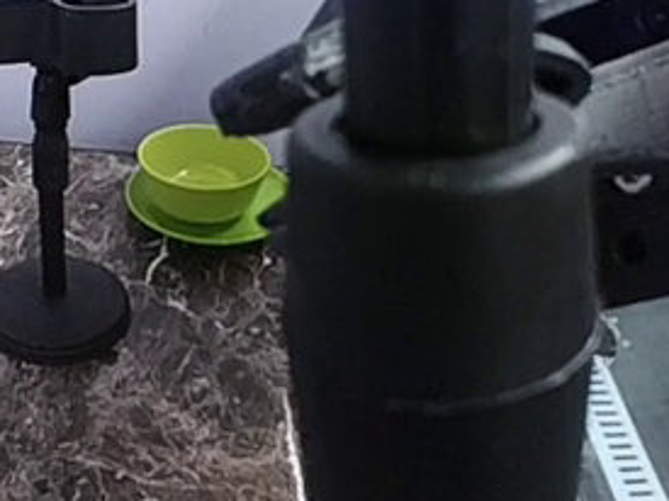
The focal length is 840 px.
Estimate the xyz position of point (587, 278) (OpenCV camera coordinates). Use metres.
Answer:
(0.017, 0.002, 0.055)

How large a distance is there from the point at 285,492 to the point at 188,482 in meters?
0.058

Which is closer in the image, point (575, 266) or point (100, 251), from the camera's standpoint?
point (575, 266)

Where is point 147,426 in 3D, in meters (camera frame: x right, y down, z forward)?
(-0.119, 0.111, 0.512)

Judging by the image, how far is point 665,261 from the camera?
0.157 m

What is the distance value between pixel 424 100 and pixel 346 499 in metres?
0.030

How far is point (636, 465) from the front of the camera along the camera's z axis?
0.530m

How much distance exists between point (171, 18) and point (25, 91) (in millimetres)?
179

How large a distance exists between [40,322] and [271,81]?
0.514 metres

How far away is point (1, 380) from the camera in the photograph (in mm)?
523

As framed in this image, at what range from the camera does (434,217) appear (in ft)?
0.162

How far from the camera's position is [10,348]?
54.0 cm

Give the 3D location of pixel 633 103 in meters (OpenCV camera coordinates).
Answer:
(0.042, -0.021, 0.111)

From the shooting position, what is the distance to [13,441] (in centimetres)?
48.2

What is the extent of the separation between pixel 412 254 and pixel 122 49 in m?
0.429

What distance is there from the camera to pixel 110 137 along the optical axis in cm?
86.7

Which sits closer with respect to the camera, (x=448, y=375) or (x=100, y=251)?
(x=448, y=375)

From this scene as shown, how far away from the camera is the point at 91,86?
2.738ft

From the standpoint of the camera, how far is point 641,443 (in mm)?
549
